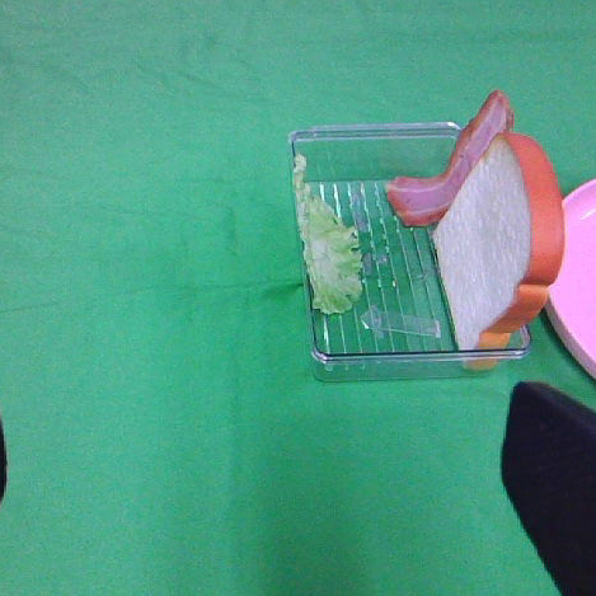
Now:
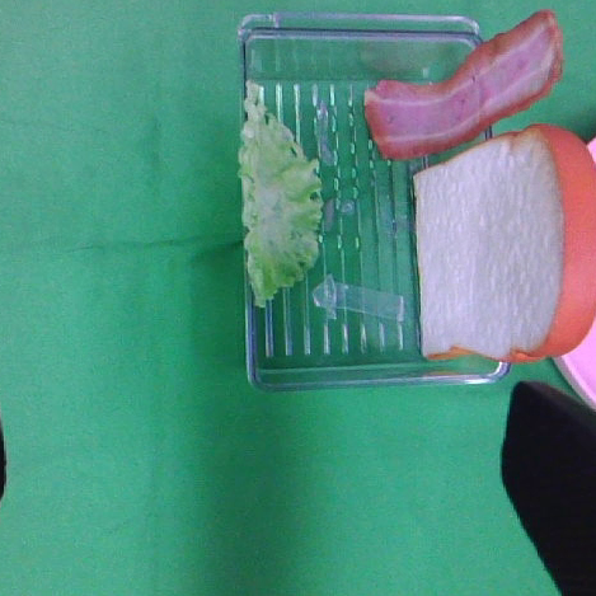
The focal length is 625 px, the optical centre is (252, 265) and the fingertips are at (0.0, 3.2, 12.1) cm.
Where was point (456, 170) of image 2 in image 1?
[457, 205]
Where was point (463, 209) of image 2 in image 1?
[467, 227]
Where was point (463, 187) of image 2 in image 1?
[464, 212]
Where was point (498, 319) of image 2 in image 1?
[503, 276]
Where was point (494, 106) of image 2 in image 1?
[477, 163]
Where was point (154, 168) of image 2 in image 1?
[232, 238]
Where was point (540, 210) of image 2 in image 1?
[508, 177]
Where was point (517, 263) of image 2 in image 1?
[504, 225]
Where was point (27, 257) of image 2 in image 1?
[137, 297]
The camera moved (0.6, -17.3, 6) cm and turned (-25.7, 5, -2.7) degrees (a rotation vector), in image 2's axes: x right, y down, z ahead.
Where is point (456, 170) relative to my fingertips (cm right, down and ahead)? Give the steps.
In image 1: (457, 205)
Lens distortion: small
With the camera's turn undone = (457, 205) rotated by (25.7, -5, 2.7) degrees = (434, -96)
Disparity in y = -96 − 170 = -266 px
Pixels from centre = -96 − 265 = -361 px
Depth = (focal length × move down − pixels from centre × move ahead) / disparity = (625 × (-17.3) − (-361) × 6) / (-266) = (-10812.5 − (-2166)) / (-266) = -8646.5 / (-266) = 32.5 cm
Right of the camera = (x − centre x) × depth / focal length = (456 − 252) × 32.5 / 625 = 10.6 cm
Down from the camera = (y − centre y) × depth / focal length = (170 − 265) × 32.5 / 625 = -4.9 cm
Offset = (right, down, depth) − fingertips = (10.6, -4.9, 32.5) − (0.0, 3.2, 12.1) = (10.6, -8.1, 20.4) cm
Would closing now pinch that exact spot? no
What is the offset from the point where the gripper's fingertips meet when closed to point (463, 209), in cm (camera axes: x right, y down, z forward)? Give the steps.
In image 1: (467, 227)
Lens distortion: small
With the camera's turn undone = (467, 227) rotated by (25.7, -5, 2.7) degrees = (440, -67)
Disparity in y = -67 − 209 = -276 px
Pixels from centre = -67 − 265 = -332 px
Depth = (focal length × move down − pixels from centre × move ahead) / disparity = (625 × (-17.3) − (-332) × 6) / (-276) = (-10812.5 − (-1992)) / (-276) = -8820.5 / (-276) = 32.0 cm
Right of the camera = (x − centre x) × depth / focal length = (463 − 252) × 32.0 / 625 = 10.8 cm
Down from the camera = (y − centre y) × depth / focal length = (209 − 265) × 32.0 / 625 = -2.9 cm
Offset = (right, down, depth) − fingertips = (10.8, -2.9, 32.0) − (0.0, 3.2, 12.1) = (10.8, -6.1, 19.9) cm
Would closing now pinch that exact spot? no
